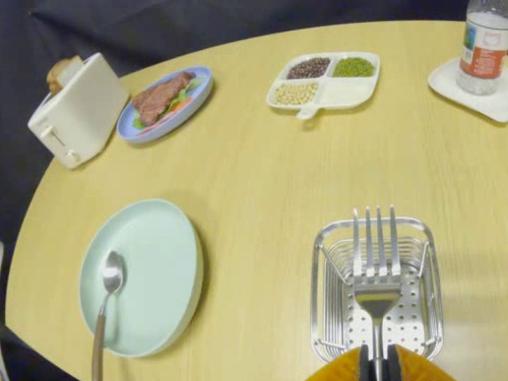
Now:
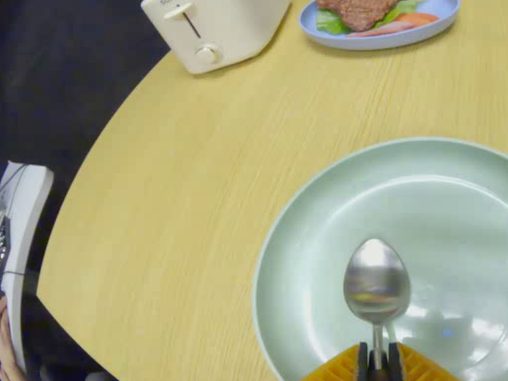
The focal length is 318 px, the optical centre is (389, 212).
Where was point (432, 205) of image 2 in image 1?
[146, 238]
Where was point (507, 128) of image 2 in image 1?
[199, 182]
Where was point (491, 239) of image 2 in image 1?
[166, 253]
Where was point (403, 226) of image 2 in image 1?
[135, 252]
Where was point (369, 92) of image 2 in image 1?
[142, 172]
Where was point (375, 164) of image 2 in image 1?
[124, 221]
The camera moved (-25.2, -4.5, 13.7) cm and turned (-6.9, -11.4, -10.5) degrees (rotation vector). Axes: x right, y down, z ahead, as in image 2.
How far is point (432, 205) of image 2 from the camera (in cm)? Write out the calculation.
Same point in image 1: (146, 238)
Lens distortion: too large to triangulate
Estimated depth ≈ 20.9 cm
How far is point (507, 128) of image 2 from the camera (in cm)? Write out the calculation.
Same point in image 1: (199, 182)
Lens distortion: too large to triangulate
Estimated depth ≈ 24.5 cm
